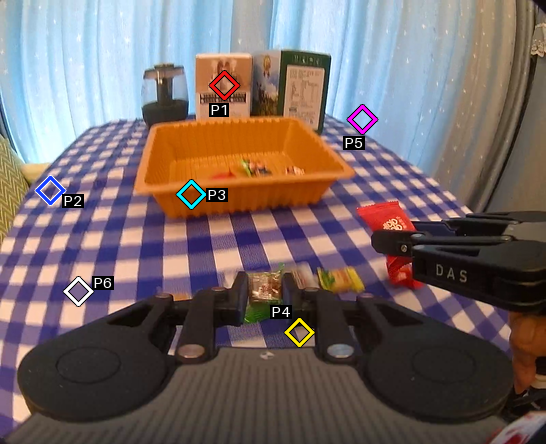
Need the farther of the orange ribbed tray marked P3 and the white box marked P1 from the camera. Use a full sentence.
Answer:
Of the orange ribbed tray marked P3 and the white box marked P1, the one farther from the camera is the white box.
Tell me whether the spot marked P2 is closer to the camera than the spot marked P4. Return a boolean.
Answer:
False
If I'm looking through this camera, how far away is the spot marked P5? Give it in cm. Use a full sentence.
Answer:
The camera is separated from the spot marked P5 by 89.0 cm.
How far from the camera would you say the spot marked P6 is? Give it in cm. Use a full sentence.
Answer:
Relative to the camera, the spot marked P6 sits at a depth of 20.5 cm.
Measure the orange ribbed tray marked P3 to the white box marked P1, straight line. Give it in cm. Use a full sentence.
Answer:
Between the orange ribbed tray marked P3 and the white box marked P1, the distance is 38.1 cm.
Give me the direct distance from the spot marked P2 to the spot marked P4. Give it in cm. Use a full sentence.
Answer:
The direct distance between the spot marked P2 and the spot marked P4 works out to 46.5 cm.
